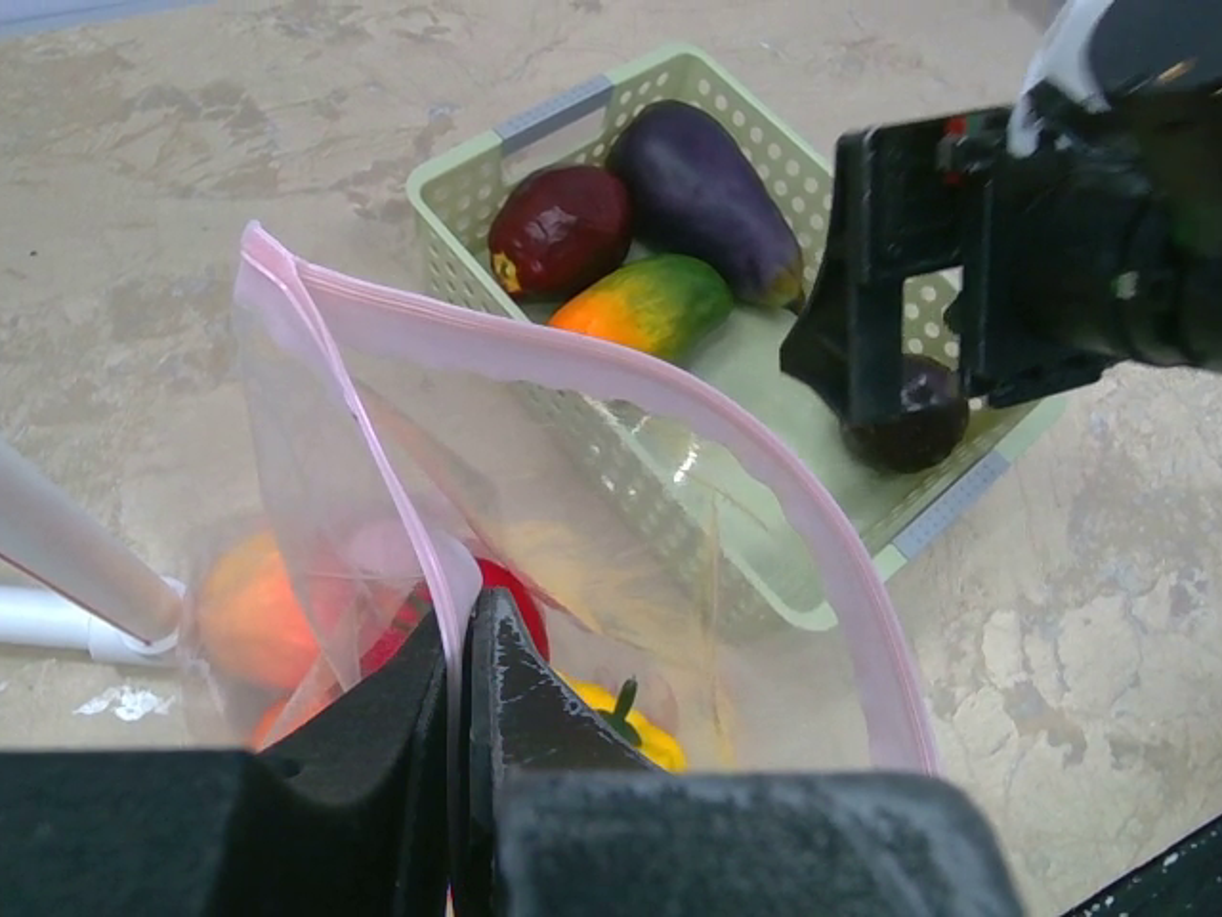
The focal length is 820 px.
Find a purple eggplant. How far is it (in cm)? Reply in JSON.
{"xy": [707, 214], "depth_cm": 45.9}
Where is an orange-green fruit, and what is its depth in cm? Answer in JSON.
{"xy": [661, 300], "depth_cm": 43.2}
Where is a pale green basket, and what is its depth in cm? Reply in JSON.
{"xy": [932, 501], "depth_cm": 37.7}
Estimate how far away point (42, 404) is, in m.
0.425
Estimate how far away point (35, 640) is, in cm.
36.0
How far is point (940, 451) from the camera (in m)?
0.428
